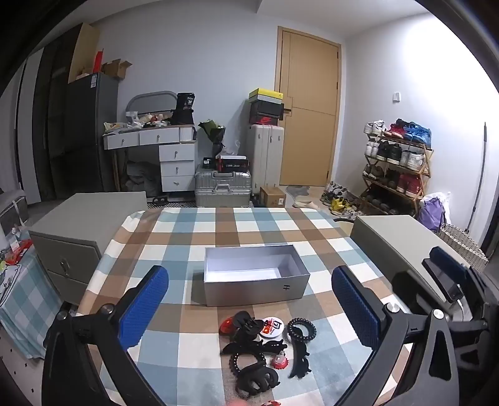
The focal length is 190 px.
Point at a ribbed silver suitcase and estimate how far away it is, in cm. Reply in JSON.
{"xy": [215, 189], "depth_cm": 157.0}
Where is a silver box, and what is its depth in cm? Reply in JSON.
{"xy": [239, 275], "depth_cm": 38.8}
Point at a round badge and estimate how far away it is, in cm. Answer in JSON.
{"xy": [273, 329], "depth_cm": 26.7}
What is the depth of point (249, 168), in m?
1.832
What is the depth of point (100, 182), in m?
1.514
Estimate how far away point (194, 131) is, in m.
1.692
